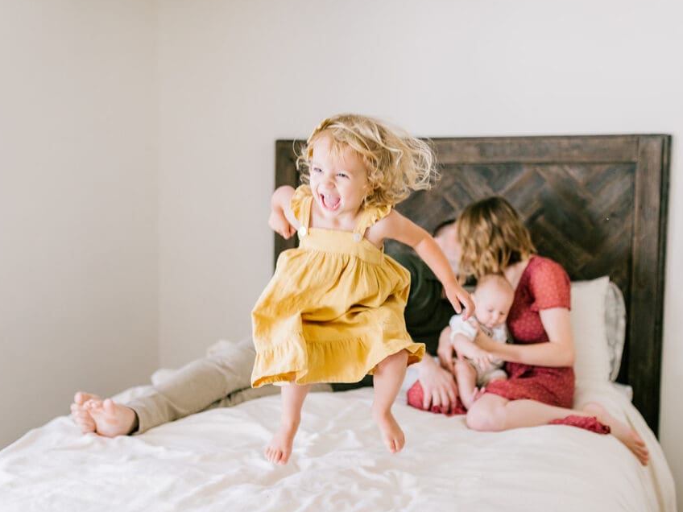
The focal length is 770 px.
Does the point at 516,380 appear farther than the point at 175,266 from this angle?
No

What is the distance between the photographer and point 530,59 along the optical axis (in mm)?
2835

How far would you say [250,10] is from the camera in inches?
127

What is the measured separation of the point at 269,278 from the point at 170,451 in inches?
57.9

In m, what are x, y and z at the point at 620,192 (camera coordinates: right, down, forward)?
(0.99, -0.23, 2.74)

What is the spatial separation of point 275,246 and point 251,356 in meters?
0.83

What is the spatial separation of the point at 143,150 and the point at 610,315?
202 cm

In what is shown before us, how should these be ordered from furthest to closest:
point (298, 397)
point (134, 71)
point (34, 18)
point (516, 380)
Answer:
point (134, 71) > point (34, 18) > point (516, 380) > point (298, 397)

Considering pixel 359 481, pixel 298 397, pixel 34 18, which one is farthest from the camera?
pixel 34 18

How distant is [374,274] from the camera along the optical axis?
1.33 m

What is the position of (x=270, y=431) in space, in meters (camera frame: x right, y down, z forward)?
(-0.19, 0.47, 2.04)

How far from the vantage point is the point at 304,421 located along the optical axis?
6.96ft

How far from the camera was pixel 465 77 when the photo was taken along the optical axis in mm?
2933

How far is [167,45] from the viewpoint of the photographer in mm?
3386

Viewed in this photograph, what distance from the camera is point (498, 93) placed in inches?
114

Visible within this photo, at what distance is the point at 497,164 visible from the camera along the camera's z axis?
9.48 ft

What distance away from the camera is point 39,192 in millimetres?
2752

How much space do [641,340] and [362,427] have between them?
3.85ft

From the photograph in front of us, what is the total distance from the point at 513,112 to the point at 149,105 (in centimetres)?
156

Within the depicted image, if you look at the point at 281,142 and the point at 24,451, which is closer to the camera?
the point at 24,451

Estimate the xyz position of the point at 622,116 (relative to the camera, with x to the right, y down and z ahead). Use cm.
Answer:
(100, -50, 274)

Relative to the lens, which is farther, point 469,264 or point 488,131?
point 488,131

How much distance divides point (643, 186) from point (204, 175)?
1788 millimetres
